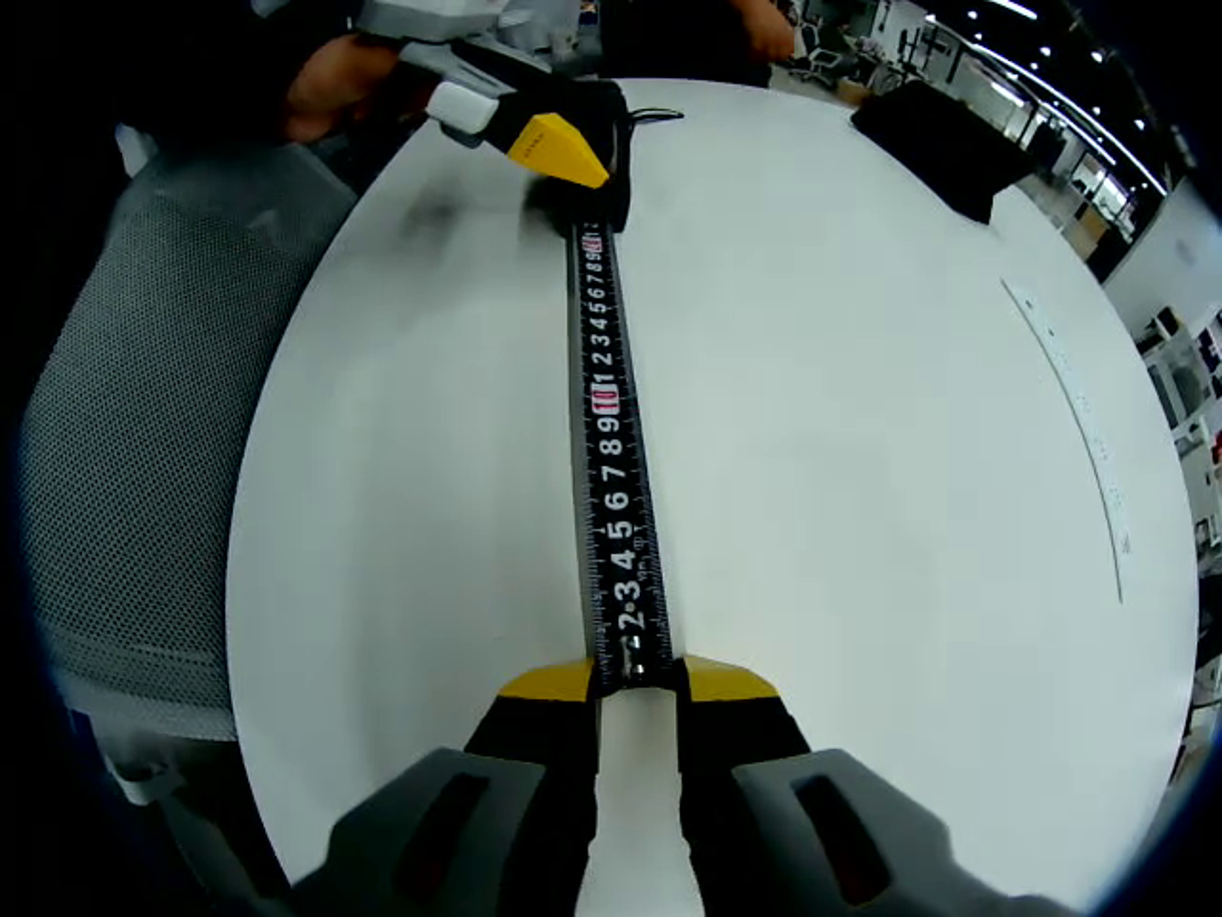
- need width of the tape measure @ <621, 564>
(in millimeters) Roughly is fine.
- ~23 mm.
